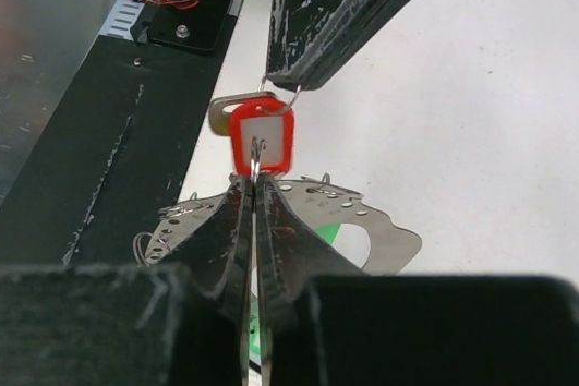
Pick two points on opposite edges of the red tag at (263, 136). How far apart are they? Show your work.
True size ≈ 2.0 cm
Endpoints: (230, 136), (292, 136)
Size in the image = 292 − 230 = 62 px
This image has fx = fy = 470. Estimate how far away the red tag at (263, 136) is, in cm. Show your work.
Distance = focal length × true size ÷ size in the image = 470 × 2.0 ÷ 62 = 15.2 cm
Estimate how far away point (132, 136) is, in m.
0.400
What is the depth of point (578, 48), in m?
0.528
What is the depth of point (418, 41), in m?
0.505
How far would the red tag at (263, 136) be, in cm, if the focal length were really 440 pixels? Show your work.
Distance = focal length × true size ÷ size in the image = 440 × 2.0 ÷ 62 = 14.2 cm
